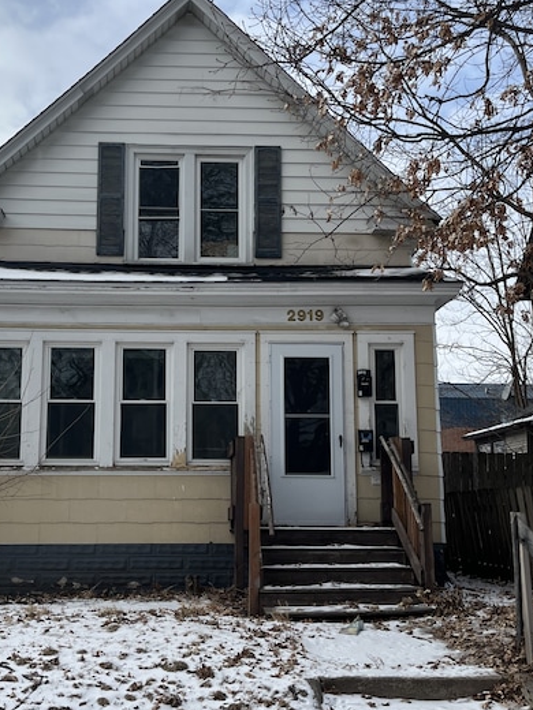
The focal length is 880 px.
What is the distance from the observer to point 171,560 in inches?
417

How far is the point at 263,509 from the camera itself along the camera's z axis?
1030 centimetres

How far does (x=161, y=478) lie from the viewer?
10.8 metres

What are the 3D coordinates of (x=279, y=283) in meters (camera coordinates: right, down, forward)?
(0.15, -0.89, 10.91)

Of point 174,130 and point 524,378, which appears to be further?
point 524,378

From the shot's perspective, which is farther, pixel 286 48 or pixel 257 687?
pixel 286 48

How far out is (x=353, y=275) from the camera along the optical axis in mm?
11306

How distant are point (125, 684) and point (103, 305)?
5.76 m

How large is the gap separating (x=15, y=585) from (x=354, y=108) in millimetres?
6673

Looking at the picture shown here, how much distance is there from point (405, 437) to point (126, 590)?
3875 millimetres

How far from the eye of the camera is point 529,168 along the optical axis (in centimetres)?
853

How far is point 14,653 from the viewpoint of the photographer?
22.4ft

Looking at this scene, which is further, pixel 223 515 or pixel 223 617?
pixel 223 515

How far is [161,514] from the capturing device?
10.7 m

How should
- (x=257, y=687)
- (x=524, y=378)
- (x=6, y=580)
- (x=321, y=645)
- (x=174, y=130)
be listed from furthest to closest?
(x=524, y=378)
(x=174, y=130)
(x=6, y=580)
(x=321, y=645)
(x=257, y=687)

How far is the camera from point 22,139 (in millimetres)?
11586

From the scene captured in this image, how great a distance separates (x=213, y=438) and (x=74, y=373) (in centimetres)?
196

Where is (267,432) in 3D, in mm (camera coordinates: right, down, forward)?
(3, 972, 11037)

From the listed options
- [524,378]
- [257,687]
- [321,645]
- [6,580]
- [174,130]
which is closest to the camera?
[257,687]

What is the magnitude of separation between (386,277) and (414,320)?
68 cm

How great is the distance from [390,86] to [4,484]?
6.40m

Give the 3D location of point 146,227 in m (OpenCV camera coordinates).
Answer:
(-1.65, -1.75, 12.00)

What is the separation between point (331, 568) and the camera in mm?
9457
